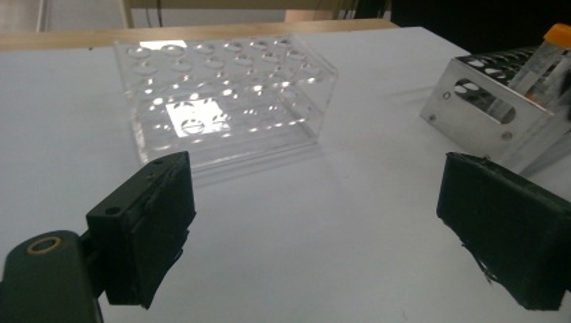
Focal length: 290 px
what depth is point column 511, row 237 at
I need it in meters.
0.074
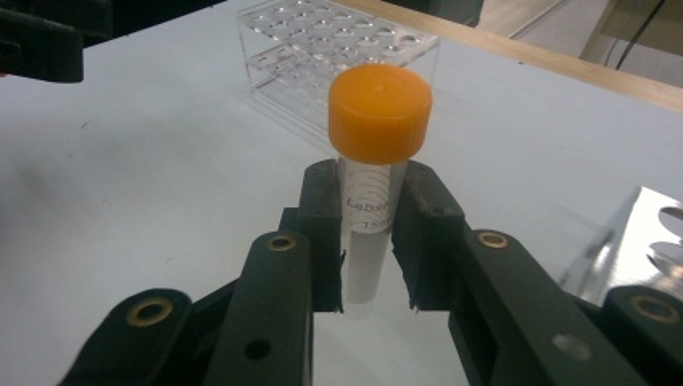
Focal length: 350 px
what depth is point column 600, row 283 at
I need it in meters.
0.133
